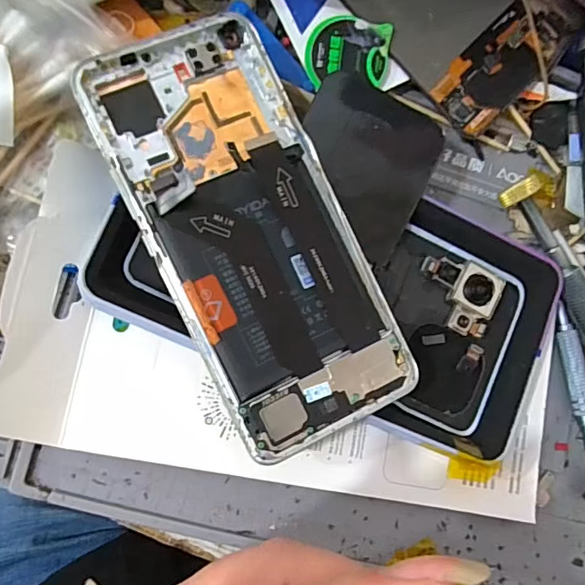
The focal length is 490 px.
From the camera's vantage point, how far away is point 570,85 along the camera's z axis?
0.852 ft

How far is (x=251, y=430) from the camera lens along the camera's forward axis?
0.586ft

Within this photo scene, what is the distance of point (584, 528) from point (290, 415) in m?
0.163

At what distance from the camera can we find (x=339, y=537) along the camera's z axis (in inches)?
8.09

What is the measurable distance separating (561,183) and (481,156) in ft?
0.143

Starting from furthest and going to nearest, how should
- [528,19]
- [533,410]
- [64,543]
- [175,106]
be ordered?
[64,543] → [528,19] → [533,410] → [175,106]

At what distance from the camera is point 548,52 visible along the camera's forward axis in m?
0.254

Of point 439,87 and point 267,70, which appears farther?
point 439,87

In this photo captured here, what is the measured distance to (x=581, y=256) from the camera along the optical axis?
0.812 feet

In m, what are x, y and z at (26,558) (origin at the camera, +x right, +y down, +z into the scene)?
(-0.207, 0.207, 0.360)

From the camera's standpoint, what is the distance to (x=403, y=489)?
8.19 inches

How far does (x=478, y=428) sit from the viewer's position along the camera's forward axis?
0.210 m

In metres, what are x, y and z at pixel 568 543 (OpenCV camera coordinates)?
(0.131, 0.119, 0.226)

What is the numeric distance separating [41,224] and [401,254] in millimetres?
147

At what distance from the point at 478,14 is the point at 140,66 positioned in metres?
0.160

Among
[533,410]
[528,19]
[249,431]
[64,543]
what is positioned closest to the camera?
[249,431]

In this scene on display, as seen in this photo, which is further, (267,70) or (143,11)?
(143,11)

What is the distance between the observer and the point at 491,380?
217 millimetres

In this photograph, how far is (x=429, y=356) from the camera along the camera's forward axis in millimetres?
216

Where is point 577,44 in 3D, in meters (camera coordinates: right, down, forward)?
(0.139, -0.120, 0.259)

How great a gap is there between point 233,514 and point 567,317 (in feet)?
0.594

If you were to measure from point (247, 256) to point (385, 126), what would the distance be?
0.274 ft

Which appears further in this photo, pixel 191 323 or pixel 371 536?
pixel 371 536
